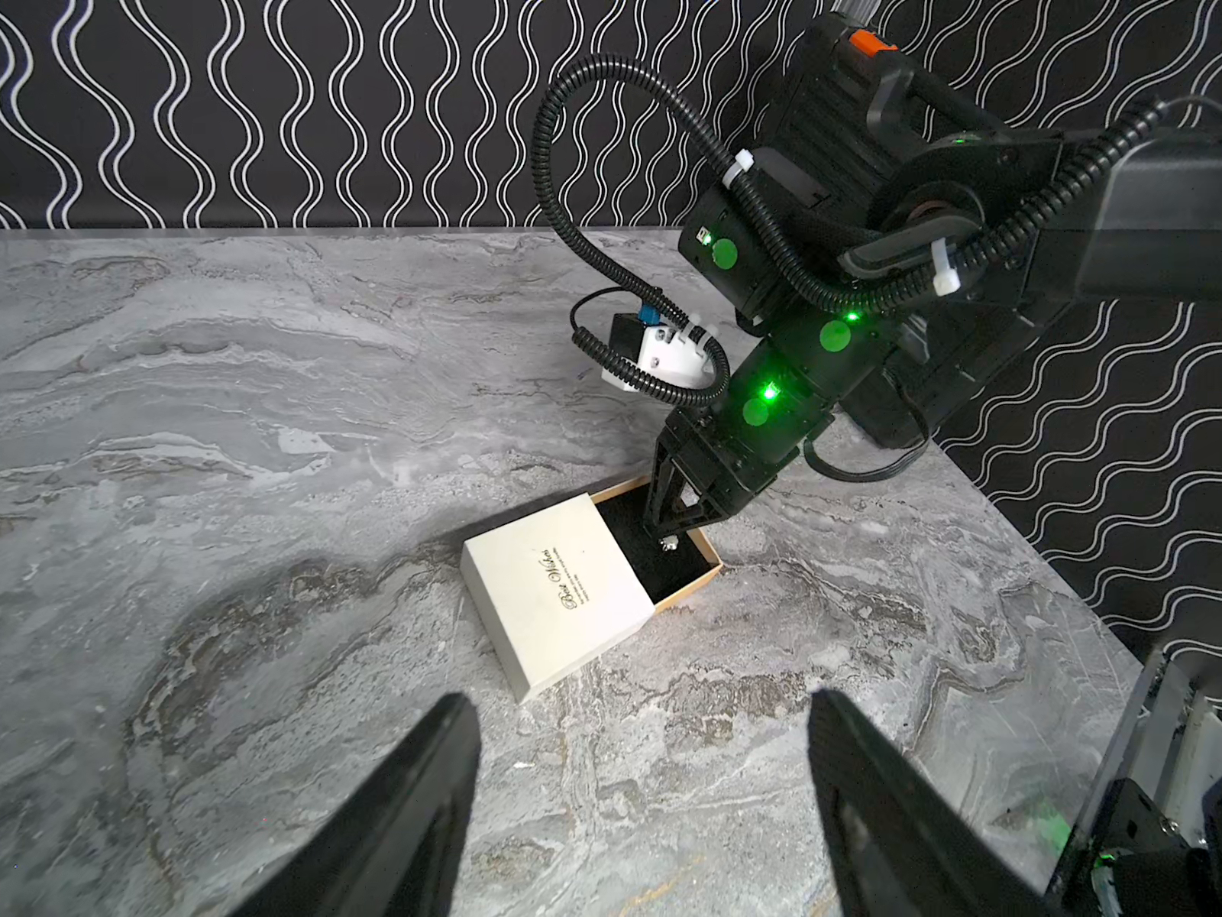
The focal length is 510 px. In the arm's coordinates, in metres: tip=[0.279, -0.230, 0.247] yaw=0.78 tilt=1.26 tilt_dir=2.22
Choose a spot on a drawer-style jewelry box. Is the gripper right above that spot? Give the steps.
Drawer-style jewelry box: at (551, 588)
Spot straight below the gripper: (475, 871)
Error right in the image ≈ 0.013 m
Error up in the image ≈ 0.127 m
Image right, in the arm's axes = (cos(yaw), sin(yaw)) = (cos(0.78), sin(0.78)) = (0.711, 0.703)
Image up, in the arm's axes = (-sin(yaw), cos(yaw)) = (-0.703, 0.711)
Move = error right × image right + error up × image up = 0.013 × (0.711, 0.703) + 0.127 × (-0.703, 0.711) = (-0.080, 0.099) m
New position = tip + move = (0.279, -0.230) + (-0.080, 0.099) = (0.199, -0.131) m
Distance to move = √((-0.080)² + 0.099²) = 0.127 m
Lined up (within 0.02 m)? 0.127 ≥ 0.02, so no
